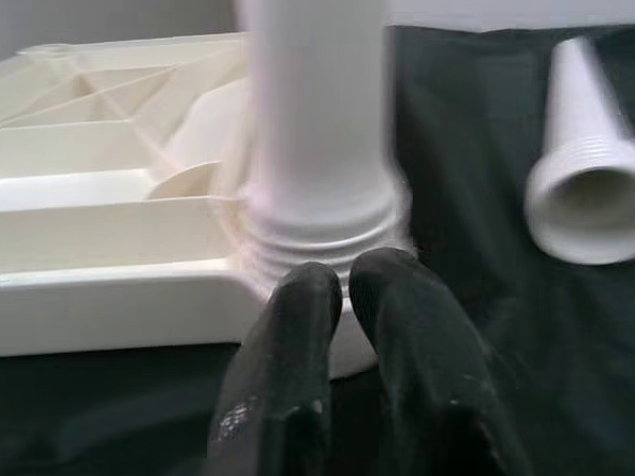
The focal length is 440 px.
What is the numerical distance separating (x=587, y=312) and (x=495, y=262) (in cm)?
4.6

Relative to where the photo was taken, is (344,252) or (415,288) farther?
(344,252)

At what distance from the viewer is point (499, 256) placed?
22.8 centimetres

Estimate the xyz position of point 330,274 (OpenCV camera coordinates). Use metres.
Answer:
(0.003, 0.007, 0.086)

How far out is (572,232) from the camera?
0.699ft

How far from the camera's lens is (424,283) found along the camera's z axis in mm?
76

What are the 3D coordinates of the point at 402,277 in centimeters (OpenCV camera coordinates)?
(1.5, 0.7, 7.9)

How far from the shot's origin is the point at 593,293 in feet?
0.663

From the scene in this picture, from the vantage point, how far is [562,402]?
16.1 centimetres

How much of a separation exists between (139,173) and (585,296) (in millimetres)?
250

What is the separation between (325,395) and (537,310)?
173 mm

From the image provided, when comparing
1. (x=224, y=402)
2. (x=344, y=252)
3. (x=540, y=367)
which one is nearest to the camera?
(x=224, y=402)

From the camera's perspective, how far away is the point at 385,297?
0.078 meters

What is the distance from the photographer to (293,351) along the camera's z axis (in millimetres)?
63

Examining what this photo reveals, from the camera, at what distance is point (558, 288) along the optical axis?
20.9 centimetres

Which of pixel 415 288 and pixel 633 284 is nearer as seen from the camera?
pixel 415 288

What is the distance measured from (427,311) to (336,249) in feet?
0.181

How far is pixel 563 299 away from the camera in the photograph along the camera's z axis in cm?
20.4

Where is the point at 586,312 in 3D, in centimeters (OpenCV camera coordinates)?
(12.1, 3.3, 19.7)

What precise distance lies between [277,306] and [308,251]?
5.1 cm

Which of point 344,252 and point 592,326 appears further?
point 592,326

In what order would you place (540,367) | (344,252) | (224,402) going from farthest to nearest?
(540,367) > (344,252) > (224,402)

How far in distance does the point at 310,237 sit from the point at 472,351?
2.59 inches
